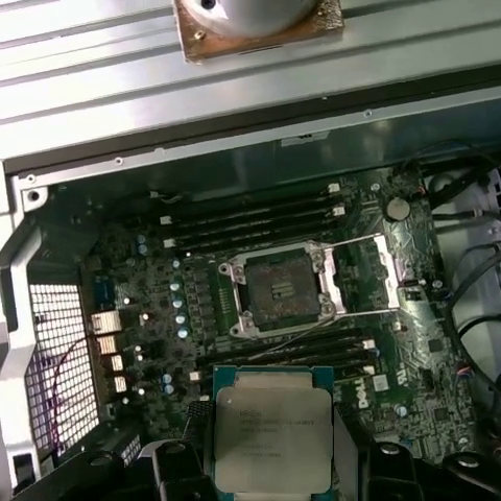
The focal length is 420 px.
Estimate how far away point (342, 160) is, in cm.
33.3
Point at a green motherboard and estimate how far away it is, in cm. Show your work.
Location: (318, 271)
Edge pixels: (118, 346), (438, 312)
Size in the image = √((438 - 118)² + (346 - 312)²) = 322 px
Real size ≈ 27.9 cm
Distance from the camera = focal length · real size / size in the image = 420 · 27.9 / 322 = 36.4 cm
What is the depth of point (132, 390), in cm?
35.7
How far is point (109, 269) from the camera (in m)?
0.37
